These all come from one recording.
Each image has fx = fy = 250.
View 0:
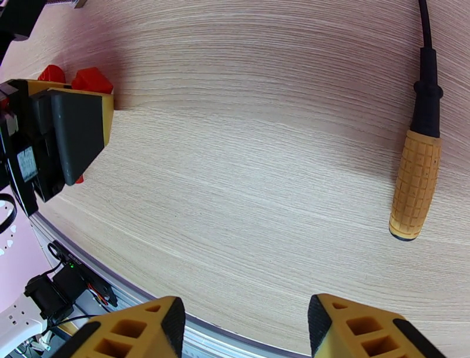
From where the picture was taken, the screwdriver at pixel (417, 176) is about 8.9 cm away.
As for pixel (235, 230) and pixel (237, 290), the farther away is pixel (237, 290).
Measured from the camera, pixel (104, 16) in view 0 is 13.1 cm away.
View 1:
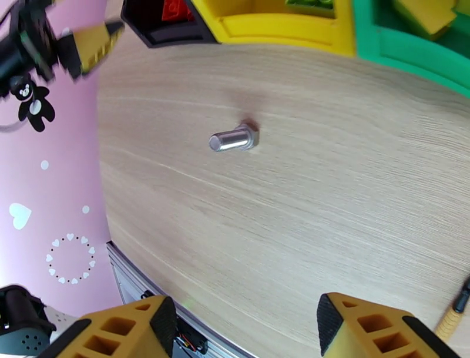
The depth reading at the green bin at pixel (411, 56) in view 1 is 10.4 cm.
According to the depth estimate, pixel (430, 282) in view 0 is 12.8 cm from the camera.
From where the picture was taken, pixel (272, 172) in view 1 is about 23.4 cm away.
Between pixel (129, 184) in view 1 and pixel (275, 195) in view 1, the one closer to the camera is pixel (275, 195) in view 1.
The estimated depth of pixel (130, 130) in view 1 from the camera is 37.4 cm.
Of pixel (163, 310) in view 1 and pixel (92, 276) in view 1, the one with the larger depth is pixel (92, 276) in view 1.
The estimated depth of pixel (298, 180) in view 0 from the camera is 13.7 cm.
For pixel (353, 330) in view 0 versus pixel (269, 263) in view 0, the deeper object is pixel (269, 263) in view 0.
